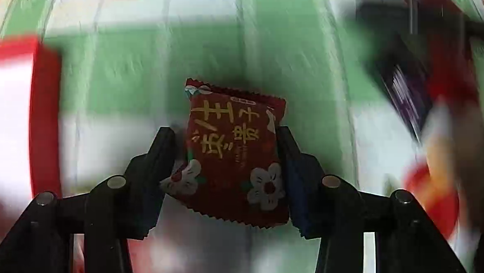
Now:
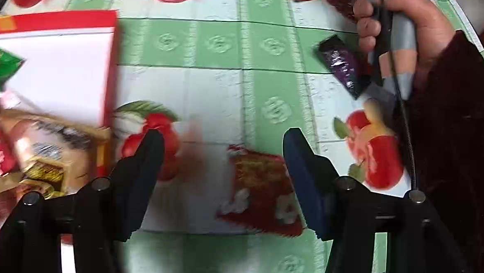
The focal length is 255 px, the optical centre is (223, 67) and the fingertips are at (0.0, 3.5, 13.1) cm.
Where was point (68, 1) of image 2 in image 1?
[5, 13]
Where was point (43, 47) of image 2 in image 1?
out of view
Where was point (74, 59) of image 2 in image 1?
[4, 110]
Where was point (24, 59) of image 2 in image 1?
out of view
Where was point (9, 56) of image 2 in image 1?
out of view
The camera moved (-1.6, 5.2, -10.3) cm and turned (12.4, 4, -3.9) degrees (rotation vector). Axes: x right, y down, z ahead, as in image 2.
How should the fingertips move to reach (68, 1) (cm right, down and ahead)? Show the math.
Same point in image 1: (5, 13)
Lens distortion: too large to triangulate
Estimated depth ~ 25.9 cm
Right of the camera ~ -18.6 cm
Down from the camera ~ -8.0 cm
From the fingertips = (right, down, depth) - fingertips = (-18.6, -8.0, 25.9) - (0.0, 3.5, 13.1) = (-18.6, -11.5, 12.8) cm
Between the fingers? no
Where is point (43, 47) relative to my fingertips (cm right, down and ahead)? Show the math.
Same point in image 1: out of view, so can't triangulate
Estimated depth ~ 20.5 cm
Right of the camera ~ -17.6 cm
Down from the camera ~ -2.0 cm
From the fingertips = (right, down, depth) - fingertips = (-17.6, -2.0, 20.5) - (0.0, 3.5, 13.1) = (-17.6, -5.5, 7.4) cm
Between the fingers? no
